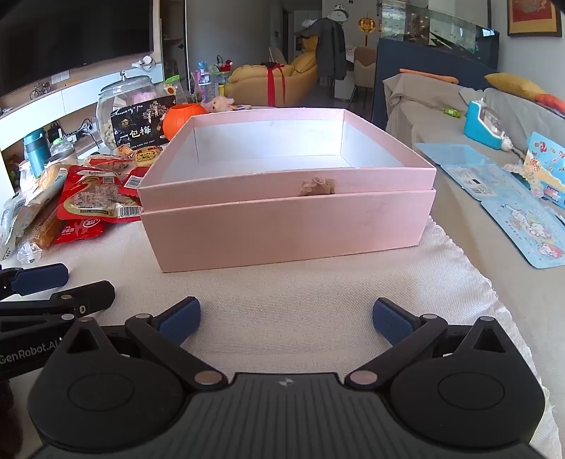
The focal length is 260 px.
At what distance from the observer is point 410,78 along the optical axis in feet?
4.372

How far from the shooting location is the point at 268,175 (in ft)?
0.461

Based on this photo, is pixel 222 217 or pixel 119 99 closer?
pixel 222 217

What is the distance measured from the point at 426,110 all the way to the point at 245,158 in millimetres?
1337

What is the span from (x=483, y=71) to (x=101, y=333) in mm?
2162

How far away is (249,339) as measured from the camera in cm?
13.4

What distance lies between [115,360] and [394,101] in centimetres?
181.9

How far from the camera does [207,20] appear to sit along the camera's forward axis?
2421mm

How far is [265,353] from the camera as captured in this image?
0.127m

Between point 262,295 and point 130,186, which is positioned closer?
point 262,295

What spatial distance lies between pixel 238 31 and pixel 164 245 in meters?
4.596

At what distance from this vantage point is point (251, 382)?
0.181 feet

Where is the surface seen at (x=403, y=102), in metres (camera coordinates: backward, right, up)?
(-1.360, 0.721, 0.838)

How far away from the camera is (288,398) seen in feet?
0.164

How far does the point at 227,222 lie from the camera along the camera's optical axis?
0.150 metres

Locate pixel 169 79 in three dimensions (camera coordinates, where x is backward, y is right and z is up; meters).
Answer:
(-0.708, -0.395, 0.536)

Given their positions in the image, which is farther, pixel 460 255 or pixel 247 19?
pixel 247 19

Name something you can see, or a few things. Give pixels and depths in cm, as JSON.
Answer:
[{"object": "box", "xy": [286, 198], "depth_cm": 14.7}]
